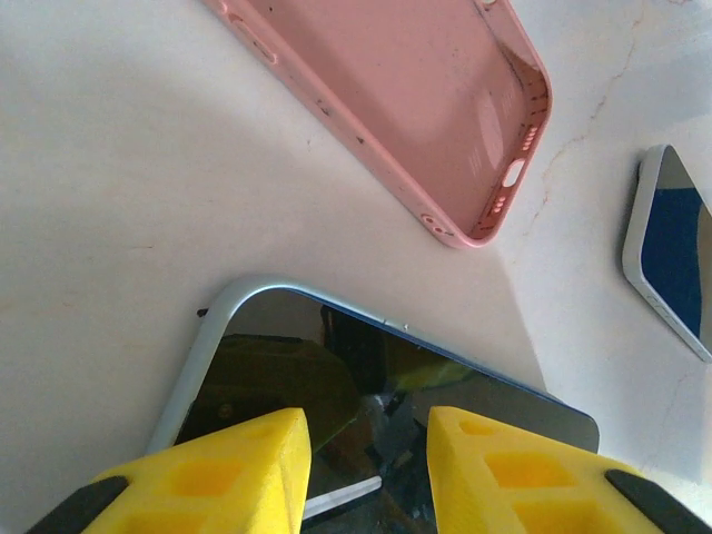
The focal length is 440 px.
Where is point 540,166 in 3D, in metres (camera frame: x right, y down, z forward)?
(0.070, -0.038, 0.165)

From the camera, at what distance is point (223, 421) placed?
9.1 cm

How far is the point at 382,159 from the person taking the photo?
0.112 meters

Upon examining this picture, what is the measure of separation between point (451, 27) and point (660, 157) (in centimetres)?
13.7

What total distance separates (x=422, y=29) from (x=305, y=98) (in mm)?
49

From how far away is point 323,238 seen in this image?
0.111 meters

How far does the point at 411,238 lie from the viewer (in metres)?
0.128

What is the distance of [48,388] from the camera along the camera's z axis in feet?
0.256

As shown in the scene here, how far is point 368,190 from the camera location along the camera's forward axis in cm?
11.9

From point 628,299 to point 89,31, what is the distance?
0.229 m

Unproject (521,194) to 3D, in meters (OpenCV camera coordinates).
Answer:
(0.060, -0.026, 0.159)

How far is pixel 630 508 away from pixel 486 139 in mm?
116

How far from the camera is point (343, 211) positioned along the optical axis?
114 millimetres

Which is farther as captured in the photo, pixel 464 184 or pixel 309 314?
pixel 464 184

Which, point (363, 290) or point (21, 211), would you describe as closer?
point (21, 211)

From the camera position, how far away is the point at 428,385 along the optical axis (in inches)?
4.91

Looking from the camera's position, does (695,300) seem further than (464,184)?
Yes

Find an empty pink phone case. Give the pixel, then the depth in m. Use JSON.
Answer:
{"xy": [411, 101], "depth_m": 0.126}
